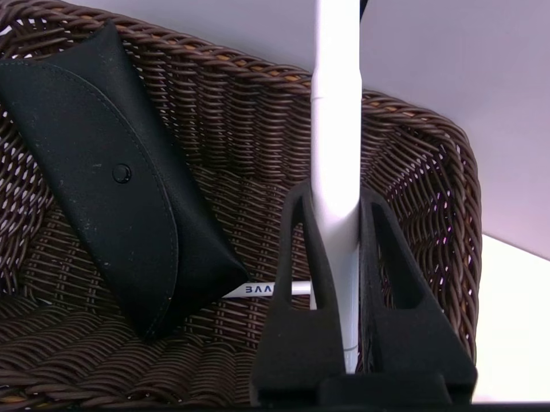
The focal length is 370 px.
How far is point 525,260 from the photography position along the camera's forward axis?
0.309 metres

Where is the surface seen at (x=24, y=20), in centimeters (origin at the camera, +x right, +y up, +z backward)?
(-14.4, 10.7, -22.6)

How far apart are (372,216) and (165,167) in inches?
5.36

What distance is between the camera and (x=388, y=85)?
0.721 feet

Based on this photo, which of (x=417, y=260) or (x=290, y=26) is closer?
(x=290, y=26)

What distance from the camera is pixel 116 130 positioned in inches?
8.22

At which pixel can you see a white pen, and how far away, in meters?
[335, 143], 0.115 meters

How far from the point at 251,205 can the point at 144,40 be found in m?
0.134

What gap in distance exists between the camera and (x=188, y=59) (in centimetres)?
22.6

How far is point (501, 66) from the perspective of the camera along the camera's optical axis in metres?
0.180

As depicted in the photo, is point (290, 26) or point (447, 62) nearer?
point (447, 62)

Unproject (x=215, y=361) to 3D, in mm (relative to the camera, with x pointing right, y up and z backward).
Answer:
(-34, -90, -216)

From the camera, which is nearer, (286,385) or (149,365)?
(286,385)

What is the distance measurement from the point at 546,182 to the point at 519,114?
0.068 metres

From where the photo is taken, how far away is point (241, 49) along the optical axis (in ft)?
0.802

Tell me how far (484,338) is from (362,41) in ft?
0.790

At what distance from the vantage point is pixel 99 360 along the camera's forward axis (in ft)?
0.608

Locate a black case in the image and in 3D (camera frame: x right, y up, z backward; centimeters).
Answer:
[113, 177], at (-8.6, 1.6, -20.7)

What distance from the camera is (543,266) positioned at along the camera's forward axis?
1.010 feet
